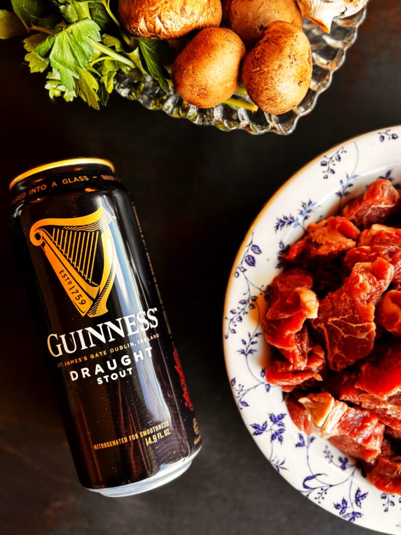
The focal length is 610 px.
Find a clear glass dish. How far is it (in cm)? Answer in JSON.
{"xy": [258, 118], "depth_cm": 33.0}
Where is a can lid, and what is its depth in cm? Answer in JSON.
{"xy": [59, 165], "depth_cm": 29.5}
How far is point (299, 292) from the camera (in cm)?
30.9
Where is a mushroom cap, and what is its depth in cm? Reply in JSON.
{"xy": [279, 68], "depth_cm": 27.8}
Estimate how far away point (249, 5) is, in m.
0.29
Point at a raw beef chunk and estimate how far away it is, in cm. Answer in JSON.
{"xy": [352, 314], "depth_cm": 30.7}
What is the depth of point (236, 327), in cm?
32.4
